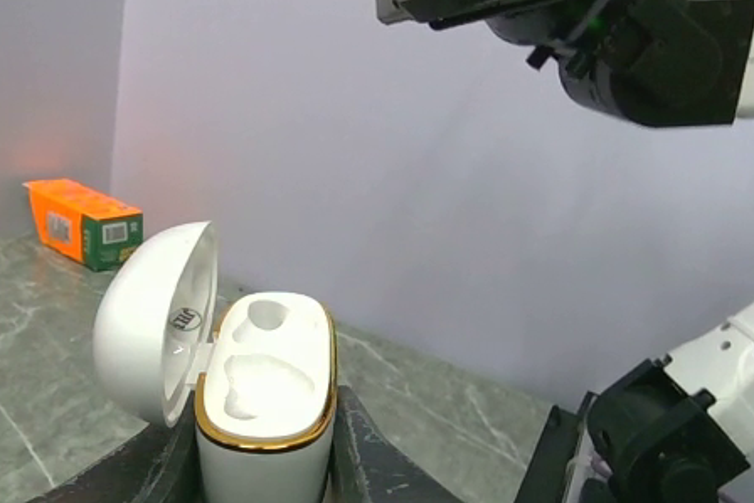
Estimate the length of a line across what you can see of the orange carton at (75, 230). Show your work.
Physical size ≈ 9.1 cm
Edge pixels: (65, 254), (93, 191)
Size in the image = √((93 − 65)² + (254 − 191)²) = 69 px
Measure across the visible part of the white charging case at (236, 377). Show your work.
Physical size ≈ 5.3 cm
Edge pixels: (136, 249), (324, 489)
Size in the image = √((324 − 136)² + (489 − 249)²) = 305 px
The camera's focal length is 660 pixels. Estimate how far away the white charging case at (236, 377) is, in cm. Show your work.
Distance = focal length × physical size ÷ size in the image = 660 × 5.3 ÷ 305 = 11.5 cm
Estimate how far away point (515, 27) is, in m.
0.306
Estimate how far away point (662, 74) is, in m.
0.297
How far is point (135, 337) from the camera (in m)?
0.101
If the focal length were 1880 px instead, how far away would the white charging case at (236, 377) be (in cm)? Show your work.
Distance = focal length × physical size ÷ size in the image = 1880 × 5.3 ÷ 305 = 32.7 cm
